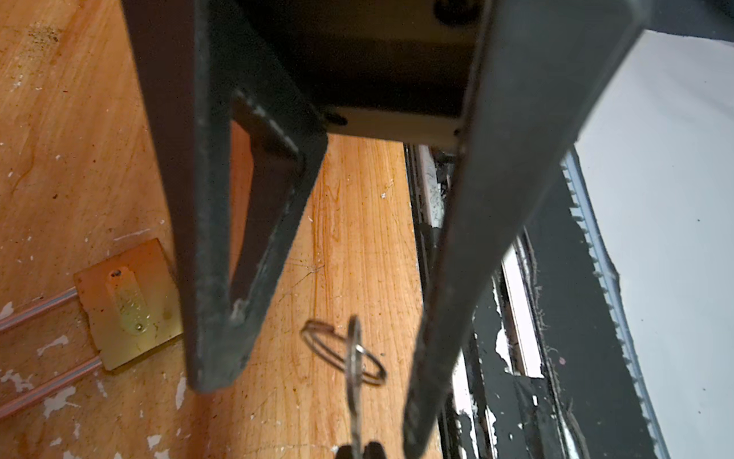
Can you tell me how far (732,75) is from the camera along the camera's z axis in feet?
1.343

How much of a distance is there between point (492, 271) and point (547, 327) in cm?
21.6

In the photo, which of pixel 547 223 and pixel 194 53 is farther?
pixel 547 223

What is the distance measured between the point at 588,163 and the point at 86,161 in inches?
14.67

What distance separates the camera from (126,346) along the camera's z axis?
7.48 inches

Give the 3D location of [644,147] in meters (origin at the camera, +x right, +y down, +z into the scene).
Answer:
(0.238, -0.065, 0.339)

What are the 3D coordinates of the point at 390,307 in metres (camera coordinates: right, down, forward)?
(0.015, 0.045, 0.237)

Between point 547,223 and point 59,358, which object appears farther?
point 547,223

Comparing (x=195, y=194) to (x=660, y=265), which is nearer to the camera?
(x=195, y=194)

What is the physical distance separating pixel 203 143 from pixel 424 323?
0.051 m

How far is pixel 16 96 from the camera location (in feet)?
0.870

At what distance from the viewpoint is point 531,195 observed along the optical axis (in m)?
0.058

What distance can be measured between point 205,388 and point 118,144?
0.788 feet

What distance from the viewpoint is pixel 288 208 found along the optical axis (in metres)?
0.109

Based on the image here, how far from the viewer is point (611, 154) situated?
12.94 inches

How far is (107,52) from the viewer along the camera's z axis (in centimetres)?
29.6

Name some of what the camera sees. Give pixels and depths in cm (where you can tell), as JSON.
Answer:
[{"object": "small silver key", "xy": [354, 382]}, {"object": "long steel shackle", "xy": [20, 403], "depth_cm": 17.9}]

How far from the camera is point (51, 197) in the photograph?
0.235 metres
